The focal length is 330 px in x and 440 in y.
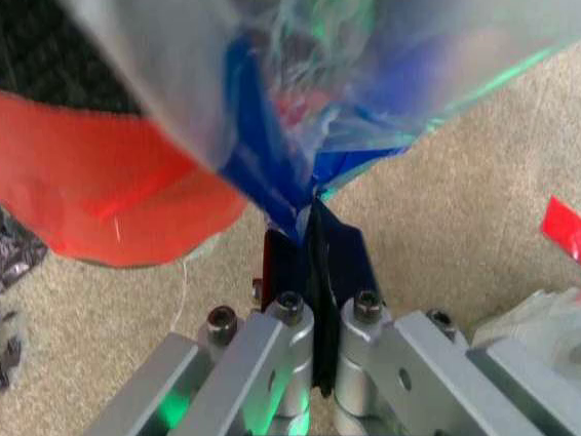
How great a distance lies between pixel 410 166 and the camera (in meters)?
0.42

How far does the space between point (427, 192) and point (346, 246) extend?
1.098 feet

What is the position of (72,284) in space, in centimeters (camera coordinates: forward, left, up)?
(35.2, 23.8, -5.5)

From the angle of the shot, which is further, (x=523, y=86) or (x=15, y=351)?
(x=523, y=86)

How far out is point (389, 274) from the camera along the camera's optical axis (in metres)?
0.38

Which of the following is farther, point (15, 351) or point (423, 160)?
point (423, 160)

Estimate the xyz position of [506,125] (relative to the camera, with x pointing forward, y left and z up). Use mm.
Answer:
(462, -294, 94)

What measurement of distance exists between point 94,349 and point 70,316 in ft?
0.13

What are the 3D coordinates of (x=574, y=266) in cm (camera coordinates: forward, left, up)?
(42.9, -35.5, -4.5)

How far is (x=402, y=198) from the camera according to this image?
0.41 m

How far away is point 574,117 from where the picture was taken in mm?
495

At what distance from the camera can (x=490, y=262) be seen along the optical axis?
40.9cm

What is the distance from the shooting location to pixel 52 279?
0.35 m

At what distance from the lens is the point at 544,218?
1.436 ft

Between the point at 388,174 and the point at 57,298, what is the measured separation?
1.281 feet

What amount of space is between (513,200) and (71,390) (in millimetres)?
539

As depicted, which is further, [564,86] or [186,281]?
[564,86]

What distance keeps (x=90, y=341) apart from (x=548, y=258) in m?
0.54

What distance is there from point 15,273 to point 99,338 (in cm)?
10.7

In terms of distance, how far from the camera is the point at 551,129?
0.48 meters

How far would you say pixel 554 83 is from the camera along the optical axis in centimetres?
50.6
